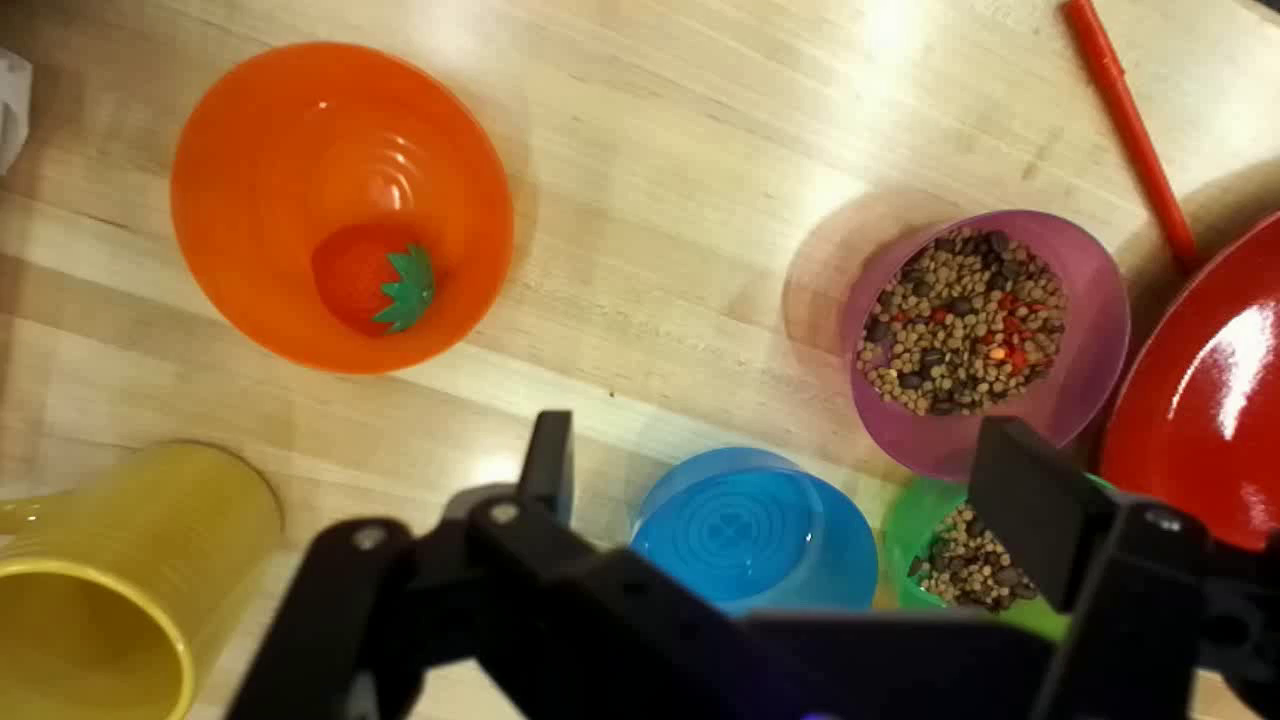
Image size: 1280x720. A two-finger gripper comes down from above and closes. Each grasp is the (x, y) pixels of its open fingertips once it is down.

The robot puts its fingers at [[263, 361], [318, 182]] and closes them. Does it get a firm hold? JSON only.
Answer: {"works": true}

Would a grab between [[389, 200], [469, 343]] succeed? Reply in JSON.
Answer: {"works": true}

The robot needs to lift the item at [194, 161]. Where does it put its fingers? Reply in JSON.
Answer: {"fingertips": [[357, 189], [457, 360]]}

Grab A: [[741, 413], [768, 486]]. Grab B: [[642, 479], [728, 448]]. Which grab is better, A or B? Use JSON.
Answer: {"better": "A", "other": "too_narrow"}

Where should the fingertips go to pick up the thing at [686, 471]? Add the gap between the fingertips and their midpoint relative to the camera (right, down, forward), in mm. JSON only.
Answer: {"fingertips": [[677, 408], [725, 503]], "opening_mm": 57, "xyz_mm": [29, 45, 347]}

